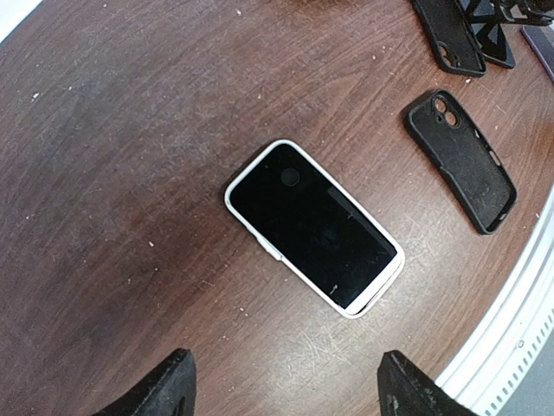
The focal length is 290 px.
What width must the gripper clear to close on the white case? 7.6 centimeters
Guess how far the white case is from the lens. 23.0 centimeters
